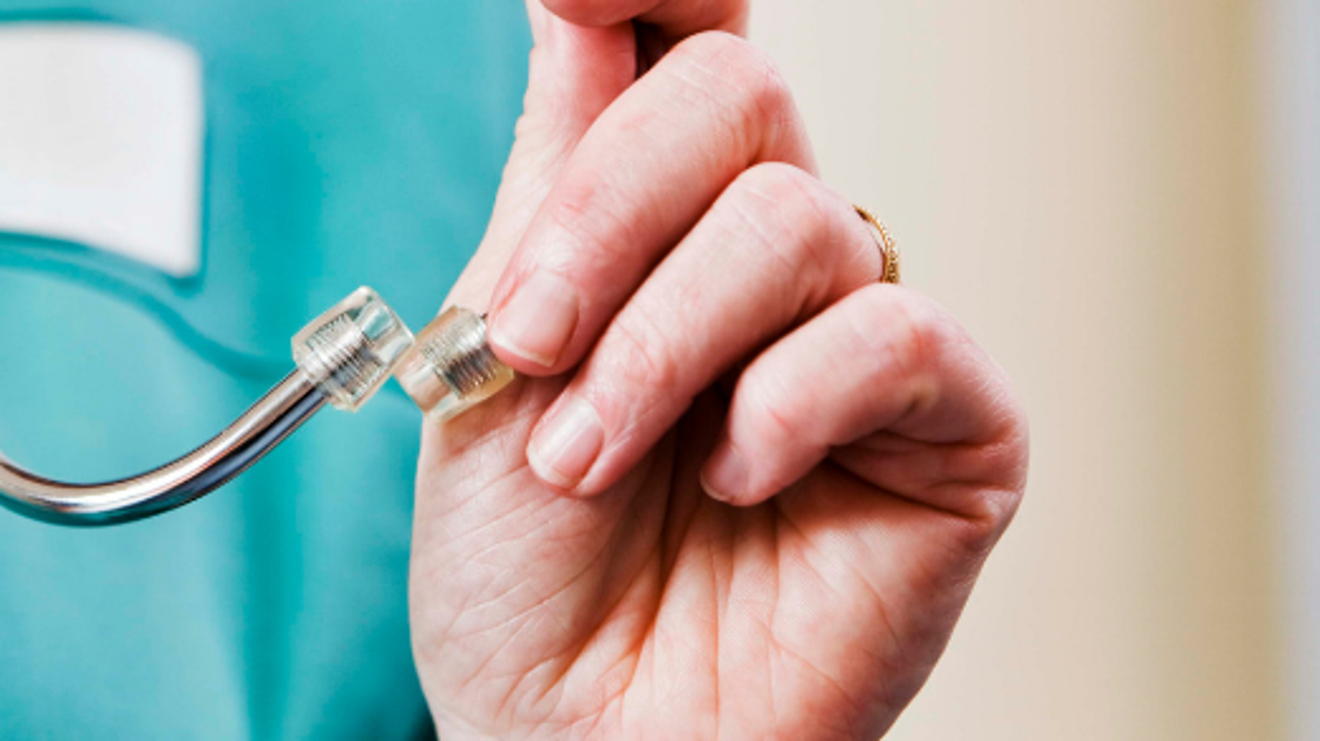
I'm wondering whether the clear plastic connector at [352, 347] is less wide than 0.9 in.

yep

